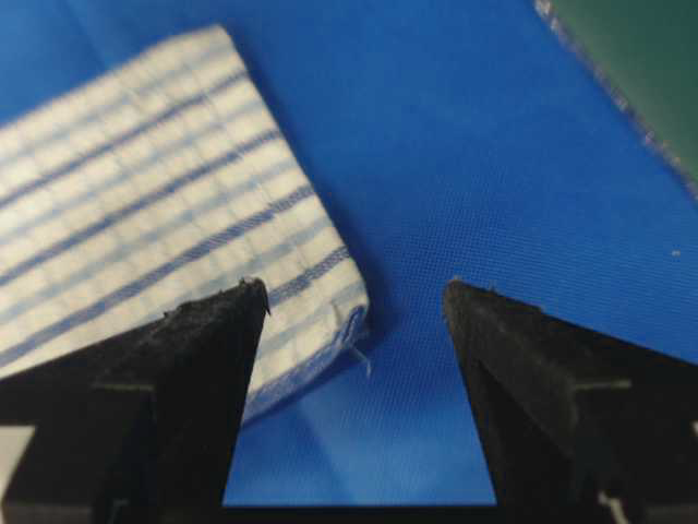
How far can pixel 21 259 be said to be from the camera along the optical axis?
24.7 centimetres

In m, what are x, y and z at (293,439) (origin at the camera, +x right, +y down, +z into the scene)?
(-0.016, 0.054, 0.228)

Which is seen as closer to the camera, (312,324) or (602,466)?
(602,466)

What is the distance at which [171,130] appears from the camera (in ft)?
0.866

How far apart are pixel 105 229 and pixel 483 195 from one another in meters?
0.136

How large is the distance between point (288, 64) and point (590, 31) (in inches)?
4.77

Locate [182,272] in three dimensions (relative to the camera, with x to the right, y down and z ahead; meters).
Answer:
(-0.056, 0.000, 0.245)

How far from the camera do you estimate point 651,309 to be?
243 millimetres

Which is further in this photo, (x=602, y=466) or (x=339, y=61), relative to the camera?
(x=339, y=61)

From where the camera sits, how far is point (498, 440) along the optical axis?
0.399 feet

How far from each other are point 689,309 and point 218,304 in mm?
179

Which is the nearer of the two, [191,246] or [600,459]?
[600,459]

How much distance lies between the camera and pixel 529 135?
26.6 centimetres

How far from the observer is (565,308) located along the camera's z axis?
0.243 metres

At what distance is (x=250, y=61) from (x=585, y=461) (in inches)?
9.00

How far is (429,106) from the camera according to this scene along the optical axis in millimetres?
270

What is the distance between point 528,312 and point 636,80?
0.617 ft

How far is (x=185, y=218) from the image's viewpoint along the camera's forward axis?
252 millimetres

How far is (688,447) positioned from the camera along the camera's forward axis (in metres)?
0.077

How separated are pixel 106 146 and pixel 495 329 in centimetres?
19.1

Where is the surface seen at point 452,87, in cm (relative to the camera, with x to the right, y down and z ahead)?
(4.1, -7.1, 27.3)
